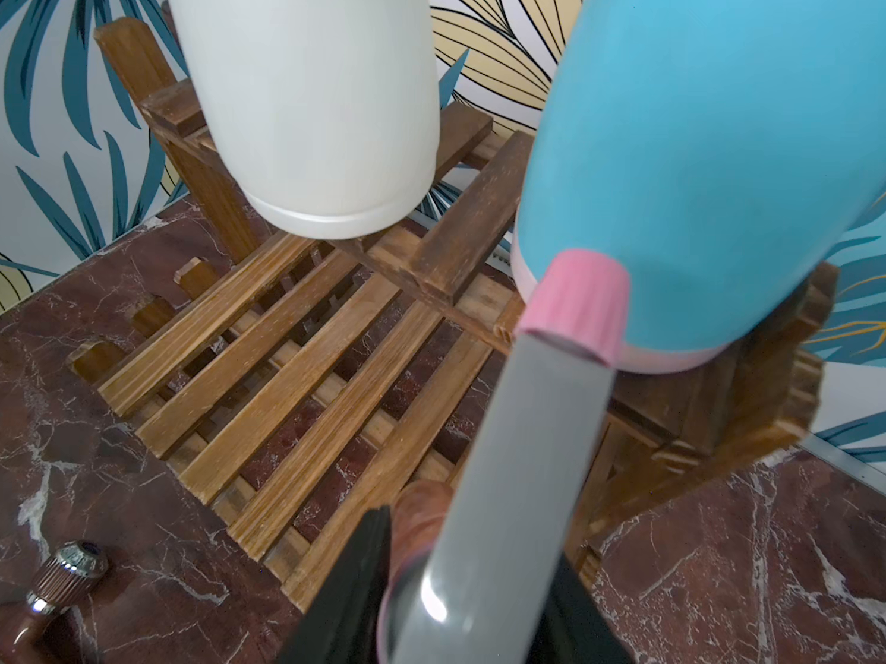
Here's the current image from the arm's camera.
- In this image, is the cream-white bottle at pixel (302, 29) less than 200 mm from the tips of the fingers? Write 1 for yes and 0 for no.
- 1
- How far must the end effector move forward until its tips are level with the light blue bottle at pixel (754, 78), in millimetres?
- The light blue bottle at pixel (754, 78): 13 mm.
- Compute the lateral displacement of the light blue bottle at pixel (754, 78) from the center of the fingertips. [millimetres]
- 50 mm to the right.
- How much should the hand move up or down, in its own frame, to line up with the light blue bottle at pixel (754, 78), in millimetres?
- The light blue bottle at pixel (754, 78) is 89 mm up.
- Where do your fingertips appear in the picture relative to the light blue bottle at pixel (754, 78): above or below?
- The fingertips appear below the light blue bottle at pixel (754, 78) in the picture.
